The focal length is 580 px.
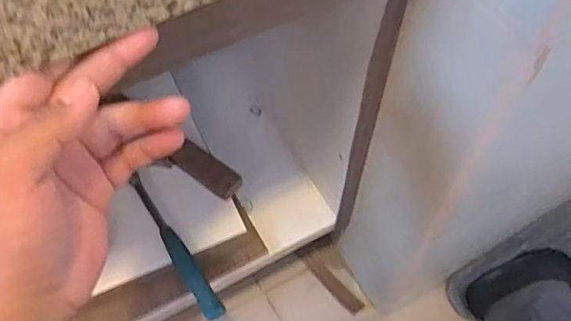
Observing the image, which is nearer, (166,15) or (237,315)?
(166,15)

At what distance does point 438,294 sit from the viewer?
84.5 cm

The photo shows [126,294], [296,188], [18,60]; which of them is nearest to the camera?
[18,60]

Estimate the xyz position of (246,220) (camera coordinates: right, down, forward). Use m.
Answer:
(-0.051, 0.077, 0.746)

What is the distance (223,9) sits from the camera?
373mm

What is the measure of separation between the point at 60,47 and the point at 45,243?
0.098 metres

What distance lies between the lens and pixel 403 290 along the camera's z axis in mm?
856

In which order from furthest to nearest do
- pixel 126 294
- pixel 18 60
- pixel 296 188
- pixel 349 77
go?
pixel 296 188 → pixel 126 294 → pixel 349 77 → pixel 18 60

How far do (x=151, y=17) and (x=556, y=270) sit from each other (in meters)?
0.701

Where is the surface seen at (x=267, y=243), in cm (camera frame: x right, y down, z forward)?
(-2.3, 11.0, 76.1)

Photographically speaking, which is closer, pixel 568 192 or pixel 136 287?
pixel 136 287

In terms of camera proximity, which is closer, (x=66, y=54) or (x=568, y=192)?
(x=66, y=54)

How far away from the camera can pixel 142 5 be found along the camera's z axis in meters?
0.291

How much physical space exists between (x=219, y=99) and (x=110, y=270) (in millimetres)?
318

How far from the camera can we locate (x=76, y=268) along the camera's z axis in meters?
0.283

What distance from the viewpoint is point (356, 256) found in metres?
0.885

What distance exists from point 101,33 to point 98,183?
0.081 metres

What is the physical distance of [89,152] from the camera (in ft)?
1.017

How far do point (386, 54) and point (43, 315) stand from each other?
35.4 cm

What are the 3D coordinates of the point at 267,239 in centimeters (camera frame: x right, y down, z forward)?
(-2.4, 10.5, 76.4)

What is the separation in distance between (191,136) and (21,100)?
52.0cm

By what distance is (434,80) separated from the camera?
0.482m

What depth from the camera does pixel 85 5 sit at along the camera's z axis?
274mm
